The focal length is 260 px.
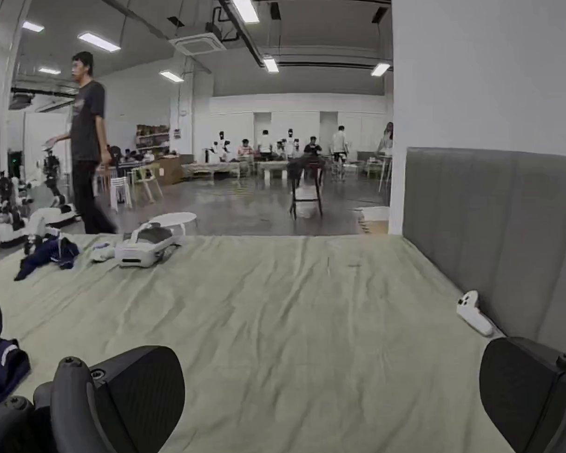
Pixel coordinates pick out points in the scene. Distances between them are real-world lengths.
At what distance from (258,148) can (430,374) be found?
7.30m

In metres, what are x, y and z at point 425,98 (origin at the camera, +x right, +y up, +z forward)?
(0.571, 0.531, 0.896)

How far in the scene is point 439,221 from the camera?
28.03 inches

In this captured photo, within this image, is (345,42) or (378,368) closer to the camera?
(378,368)

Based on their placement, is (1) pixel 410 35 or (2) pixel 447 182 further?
(1) pixel 410 35

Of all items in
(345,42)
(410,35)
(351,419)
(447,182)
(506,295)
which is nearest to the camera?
(351,419)

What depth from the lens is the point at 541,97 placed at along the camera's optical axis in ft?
0.97

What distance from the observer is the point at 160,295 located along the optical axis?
66.7 centimetres

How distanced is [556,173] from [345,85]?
7.86 m

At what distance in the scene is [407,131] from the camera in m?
1.13

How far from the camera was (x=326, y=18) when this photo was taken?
6.07 m

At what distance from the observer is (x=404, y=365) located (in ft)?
1.28

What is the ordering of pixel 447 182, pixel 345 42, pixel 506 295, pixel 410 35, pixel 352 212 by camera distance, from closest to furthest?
pixel 506 295, pixel 447 182, pixel 410 35, pixel 352 212, pixel 345 42

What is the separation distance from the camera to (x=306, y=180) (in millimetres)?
3301

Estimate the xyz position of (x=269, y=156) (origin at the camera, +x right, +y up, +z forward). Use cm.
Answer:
(-41.0, 191.4, 715.3)

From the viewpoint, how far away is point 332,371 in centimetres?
40.7

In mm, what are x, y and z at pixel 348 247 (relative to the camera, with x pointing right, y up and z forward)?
(243, -80, 964)

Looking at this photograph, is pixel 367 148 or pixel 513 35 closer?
pixel 513 35

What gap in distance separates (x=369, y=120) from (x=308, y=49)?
295.6 centimetres

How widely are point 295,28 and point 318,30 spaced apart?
2.328 feet

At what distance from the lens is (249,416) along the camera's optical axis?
1.082 feet

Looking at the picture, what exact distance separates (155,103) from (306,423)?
9074 millimetres

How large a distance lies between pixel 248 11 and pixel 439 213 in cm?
496.1
